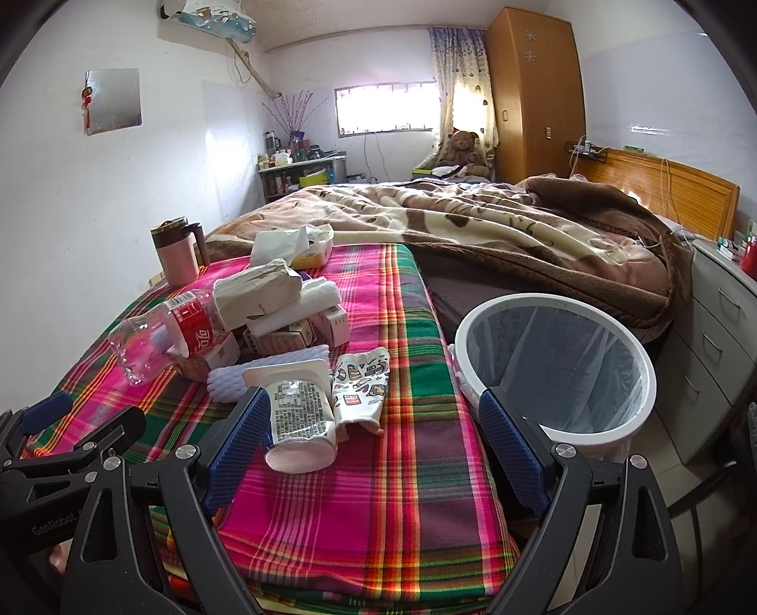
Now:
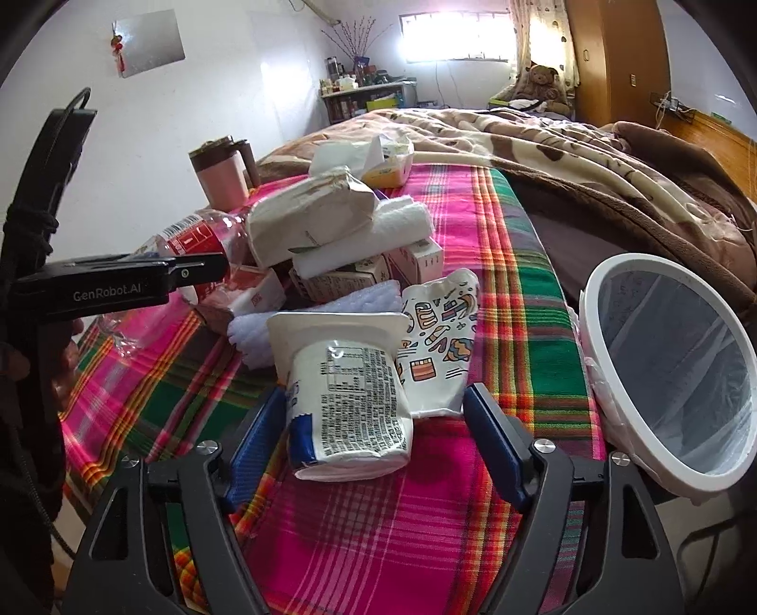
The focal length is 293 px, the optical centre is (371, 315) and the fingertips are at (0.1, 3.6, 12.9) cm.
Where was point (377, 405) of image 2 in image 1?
[310, 414]
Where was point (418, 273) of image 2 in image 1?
[330, 329]
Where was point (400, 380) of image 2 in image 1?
[328, 401]
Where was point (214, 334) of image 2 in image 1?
[188, 380]
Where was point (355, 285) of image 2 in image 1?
[289, 340]
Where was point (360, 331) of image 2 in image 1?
[298, 373]
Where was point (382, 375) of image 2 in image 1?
[312, 397]
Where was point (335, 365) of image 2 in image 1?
[283, 393]
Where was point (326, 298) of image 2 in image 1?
[269, 351]
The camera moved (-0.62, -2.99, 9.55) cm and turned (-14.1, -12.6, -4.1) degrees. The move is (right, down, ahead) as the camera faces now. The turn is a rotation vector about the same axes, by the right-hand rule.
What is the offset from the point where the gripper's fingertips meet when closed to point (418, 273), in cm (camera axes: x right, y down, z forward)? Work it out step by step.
In image 1: (330, 329)
Lens distortion: too large to triangulate
Estimated depth: about 19.7 cm
Right of the camera = (x - centre x) * depth / focal length = (418 - 371) * 19.7 / 293 = 3.2 cm
Down from the camera = (y - centre y) * depth / focal length = (273 - 315) * 19.7 / 293 = -2.8 cm
Offset = (right, down, depth) - fingertips = (3.2, -2.8, 19.7) - (0.1, 3.6, 12.9) = (3.1, -6.4, 6.8) cm
Between the fingers? no
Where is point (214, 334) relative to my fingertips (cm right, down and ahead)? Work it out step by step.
In image 1: (188, 380)
Lens distortion: too large to triangulate
Estimated depth: about 23.0 cm
Right of the camera: about -13.8 cm
Down from the camera: about 1.7 cm
Offset = (right, down, depth) - fingertips = (-13.8, 1.7, 23.0) - (0.1, 3.6, 12.9) = (-13.9, -1.9, 10.1) cm
Between the fingers? no
